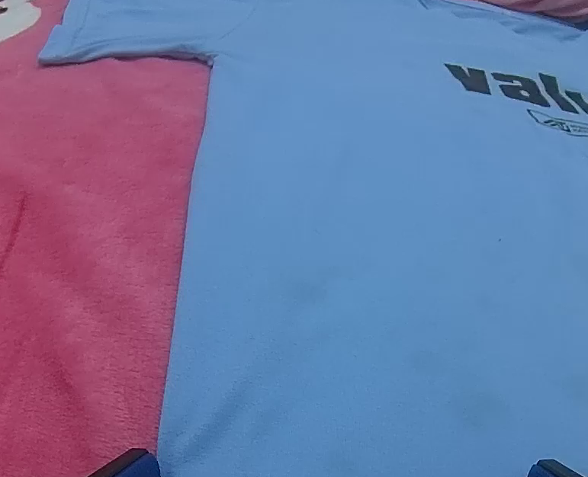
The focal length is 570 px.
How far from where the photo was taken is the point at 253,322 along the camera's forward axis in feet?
0.563

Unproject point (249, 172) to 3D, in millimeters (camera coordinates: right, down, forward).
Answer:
(-18, -27, 232)

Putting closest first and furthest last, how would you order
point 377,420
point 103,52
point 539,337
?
point 377,420
point 539,337
point 103,52

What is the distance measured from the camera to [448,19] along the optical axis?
1.500 ft

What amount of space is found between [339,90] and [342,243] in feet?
0.442

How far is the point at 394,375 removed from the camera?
16.2cm

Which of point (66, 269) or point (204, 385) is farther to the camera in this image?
point (66, 269)

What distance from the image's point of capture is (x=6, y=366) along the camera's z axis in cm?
15.3

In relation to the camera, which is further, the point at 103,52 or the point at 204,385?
the point at 103,52

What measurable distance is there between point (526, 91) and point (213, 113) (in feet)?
0.713

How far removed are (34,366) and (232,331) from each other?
6.1 cm

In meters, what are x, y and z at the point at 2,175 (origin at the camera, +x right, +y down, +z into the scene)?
(-0.126, -0.031, 0.225)

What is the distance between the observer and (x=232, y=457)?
138mm

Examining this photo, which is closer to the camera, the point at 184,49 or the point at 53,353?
the point at 53,353

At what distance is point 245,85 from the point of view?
11.66 inches

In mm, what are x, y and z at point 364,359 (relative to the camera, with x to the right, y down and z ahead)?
(21, 36, 165)

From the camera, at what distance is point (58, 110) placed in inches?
10.88

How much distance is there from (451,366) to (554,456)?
0.042 metres

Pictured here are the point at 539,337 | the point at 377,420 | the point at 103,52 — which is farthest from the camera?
the point at 103,52

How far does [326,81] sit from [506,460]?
0.236m

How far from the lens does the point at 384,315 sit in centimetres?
18.0

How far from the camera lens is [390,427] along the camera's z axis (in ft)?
0.487

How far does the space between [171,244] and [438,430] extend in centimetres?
10.9
